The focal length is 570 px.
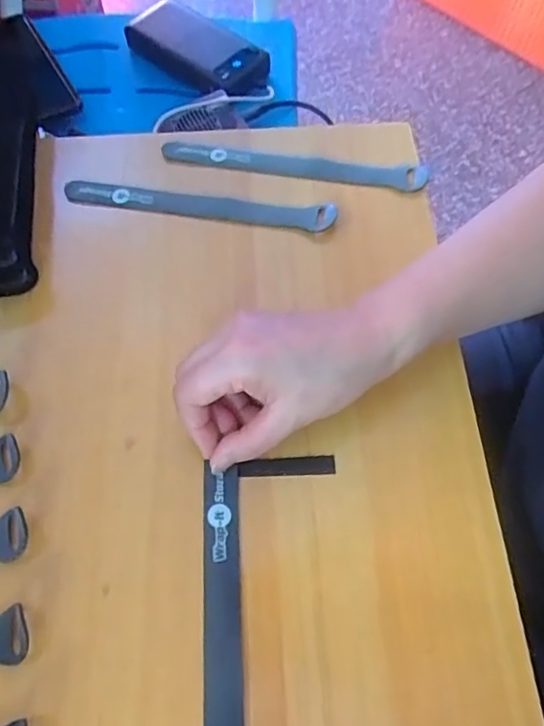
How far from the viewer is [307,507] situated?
32.0 cm

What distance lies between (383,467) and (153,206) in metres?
0.255

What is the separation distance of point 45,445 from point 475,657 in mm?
263

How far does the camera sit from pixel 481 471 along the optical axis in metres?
0.322

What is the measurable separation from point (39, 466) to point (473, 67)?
157.9cm

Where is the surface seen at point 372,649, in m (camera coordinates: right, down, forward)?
(0.051, 0.145, 0.289)

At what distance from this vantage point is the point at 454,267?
1.063 ft

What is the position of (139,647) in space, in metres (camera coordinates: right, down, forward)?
(-0.067, 0.144, 0.289)

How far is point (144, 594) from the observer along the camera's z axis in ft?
0.984

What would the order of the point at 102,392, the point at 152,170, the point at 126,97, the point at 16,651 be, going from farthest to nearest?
the point at 126,97 > the point at 152,170 > the point at 102,392 > the point at 16,651

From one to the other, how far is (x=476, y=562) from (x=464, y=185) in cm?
101.7

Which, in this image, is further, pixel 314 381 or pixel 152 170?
pixel 152 170

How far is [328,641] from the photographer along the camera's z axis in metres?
0.291

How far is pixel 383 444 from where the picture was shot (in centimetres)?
33.0

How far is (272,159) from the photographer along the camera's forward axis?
0.443 meters

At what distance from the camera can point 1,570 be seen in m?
0.308

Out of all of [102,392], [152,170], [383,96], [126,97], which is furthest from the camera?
[383,96]

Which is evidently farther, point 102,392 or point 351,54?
point 351,54

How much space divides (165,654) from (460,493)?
177 millimetres

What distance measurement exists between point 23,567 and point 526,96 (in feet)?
5.037

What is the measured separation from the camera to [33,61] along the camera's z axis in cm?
89.9

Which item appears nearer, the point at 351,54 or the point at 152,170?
the point at 152,170

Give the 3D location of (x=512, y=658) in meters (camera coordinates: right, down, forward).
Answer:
(0.120, 0.147, 0.285)
